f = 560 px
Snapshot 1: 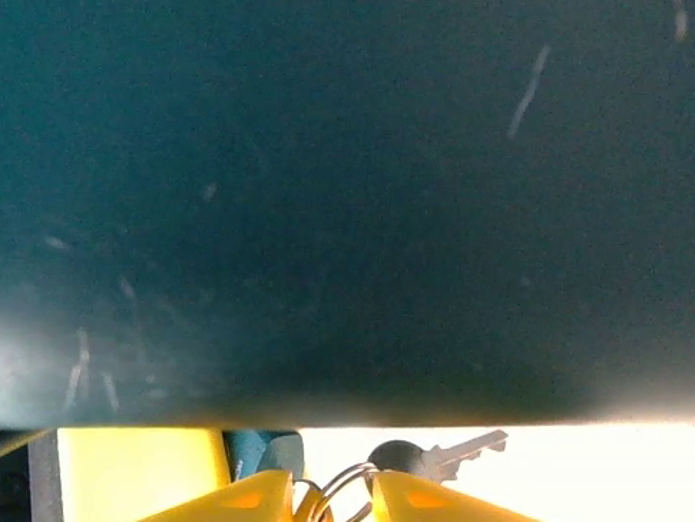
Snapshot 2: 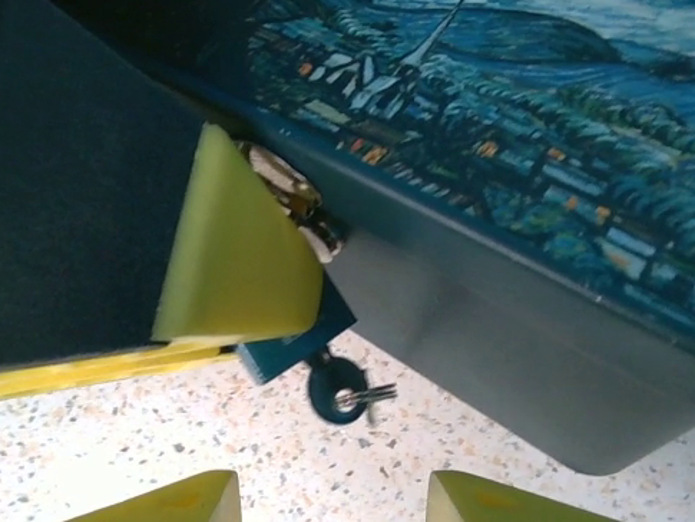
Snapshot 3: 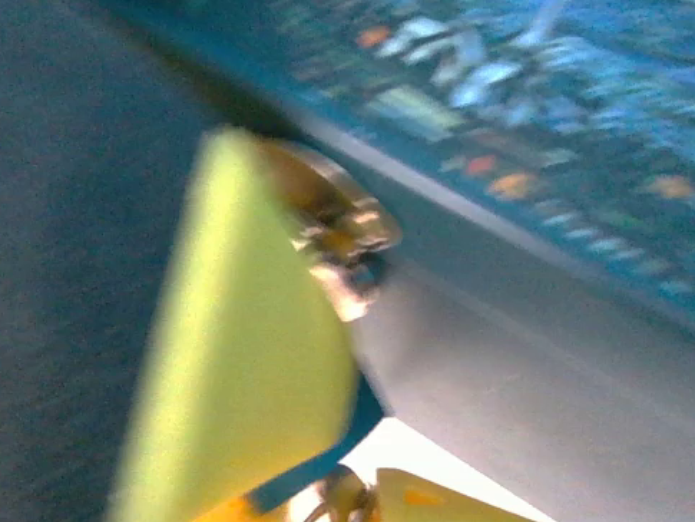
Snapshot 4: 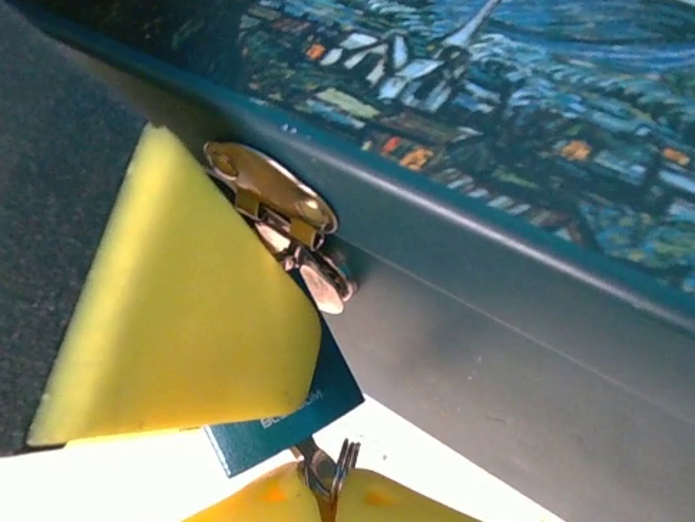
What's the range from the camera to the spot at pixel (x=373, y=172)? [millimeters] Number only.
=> 69
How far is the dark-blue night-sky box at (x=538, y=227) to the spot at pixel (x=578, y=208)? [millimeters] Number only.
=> 5
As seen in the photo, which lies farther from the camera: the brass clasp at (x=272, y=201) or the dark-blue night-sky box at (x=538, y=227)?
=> brass clasp
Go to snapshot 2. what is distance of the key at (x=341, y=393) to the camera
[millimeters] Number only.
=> 115
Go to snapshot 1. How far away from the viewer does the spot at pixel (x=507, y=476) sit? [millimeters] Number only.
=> 181
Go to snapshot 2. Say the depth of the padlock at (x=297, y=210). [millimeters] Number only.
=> 111
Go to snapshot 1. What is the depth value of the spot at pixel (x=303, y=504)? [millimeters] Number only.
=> 113
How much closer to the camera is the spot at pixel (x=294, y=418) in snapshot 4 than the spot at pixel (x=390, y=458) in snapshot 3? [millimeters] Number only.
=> 82
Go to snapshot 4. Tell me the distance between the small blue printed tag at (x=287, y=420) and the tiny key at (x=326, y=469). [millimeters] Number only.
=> 10
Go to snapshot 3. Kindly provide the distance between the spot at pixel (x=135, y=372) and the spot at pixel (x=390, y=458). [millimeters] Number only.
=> 139
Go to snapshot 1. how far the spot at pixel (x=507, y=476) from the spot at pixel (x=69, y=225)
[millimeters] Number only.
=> 166
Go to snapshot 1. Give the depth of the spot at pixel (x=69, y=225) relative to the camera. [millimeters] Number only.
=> 55
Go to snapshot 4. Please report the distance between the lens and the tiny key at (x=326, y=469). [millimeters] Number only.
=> 86
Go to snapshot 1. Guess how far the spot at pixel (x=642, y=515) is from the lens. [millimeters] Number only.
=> 134
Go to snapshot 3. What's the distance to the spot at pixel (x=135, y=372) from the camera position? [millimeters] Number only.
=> 43
